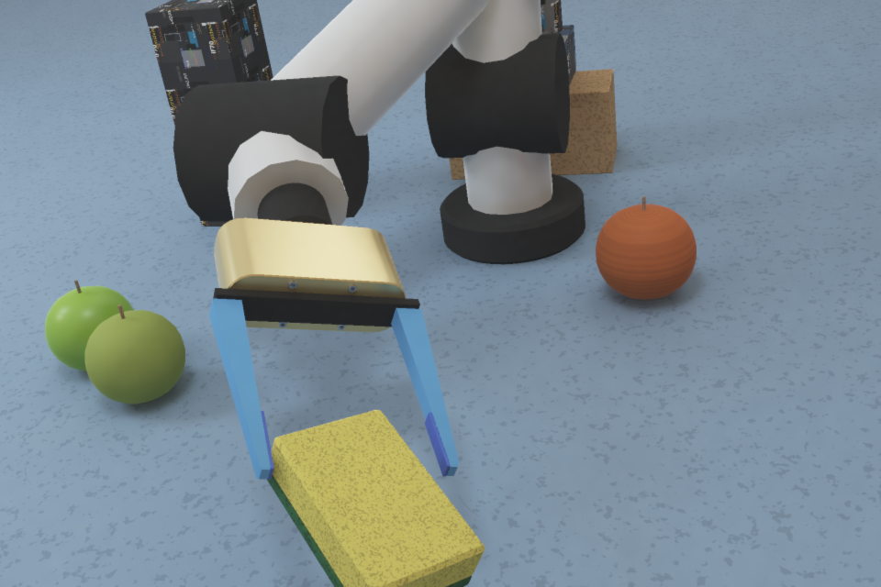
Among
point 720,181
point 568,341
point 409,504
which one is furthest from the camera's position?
point 720,181

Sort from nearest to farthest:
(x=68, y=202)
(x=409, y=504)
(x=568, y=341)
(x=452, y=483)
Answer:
1. (x=409, y=504)
2. (x=452, y=483)
3. (x=568, y=341)
4. (x=68, y=202)

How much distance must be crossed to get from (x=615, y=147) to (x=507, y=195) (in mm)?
230

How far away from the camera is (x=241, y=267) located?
20.82 inches

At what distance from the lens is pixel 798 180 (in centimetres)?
88.2

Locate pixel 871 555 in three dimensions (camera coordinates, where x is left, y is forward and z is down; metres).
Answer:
(-0.211, 0.481, 0.128)

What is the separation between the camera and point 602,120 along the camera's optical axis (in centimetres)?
92.8

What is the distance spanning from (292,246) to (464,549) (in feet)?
0.69

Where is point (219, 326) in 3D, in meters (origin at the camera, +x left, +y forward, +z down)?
(0.113, 0.504, 0.017)

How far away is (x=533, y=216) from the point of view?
31.53 inches

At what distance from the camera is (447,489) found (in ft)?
1.86

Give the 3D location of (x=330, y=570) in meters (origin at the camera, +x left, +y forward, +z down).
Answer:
(0.047, 0.420, 0.119)

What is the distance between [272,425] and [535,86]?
12.63 inches

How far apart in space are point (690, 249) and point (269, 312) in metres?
0.32

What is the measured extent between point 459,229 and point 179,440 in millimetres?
292

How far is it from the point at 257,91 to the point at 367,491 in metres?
0.31

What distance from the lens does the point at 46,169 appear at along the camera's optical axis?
1196 millimetres

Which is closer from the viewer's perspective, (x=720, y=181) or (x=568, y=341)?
(x=568, y=341)

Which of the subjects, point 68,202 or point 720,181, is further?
point 68,202

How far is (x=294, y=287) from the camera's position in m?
0.53

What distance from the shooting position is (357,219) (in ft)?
3.06

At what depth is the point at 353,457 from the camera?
44.7cm

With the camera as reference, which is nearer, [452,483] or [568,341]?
[452,483]
